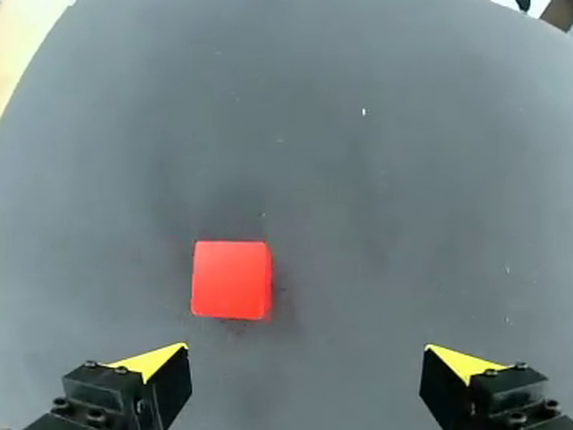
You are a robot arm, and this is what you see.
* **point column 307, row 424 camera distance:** 13 cm
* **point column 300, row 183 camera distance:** 16 cm
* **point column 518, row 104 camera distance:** 18 cm
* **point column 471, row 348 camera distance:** 13 cm
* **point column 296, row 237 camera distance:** 15 cm
